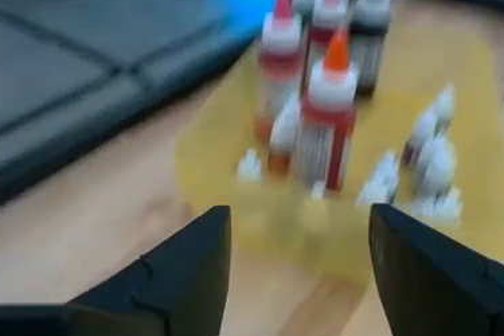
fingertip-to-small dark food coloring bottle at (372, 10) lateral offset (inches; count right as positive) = 3
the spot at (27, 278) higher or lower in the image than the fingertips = lower
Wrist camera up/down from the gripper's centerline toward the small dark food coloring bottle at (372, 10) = up
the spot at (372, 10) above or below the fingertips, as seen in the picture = above
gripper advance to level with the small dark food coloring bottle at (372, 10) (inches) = 11
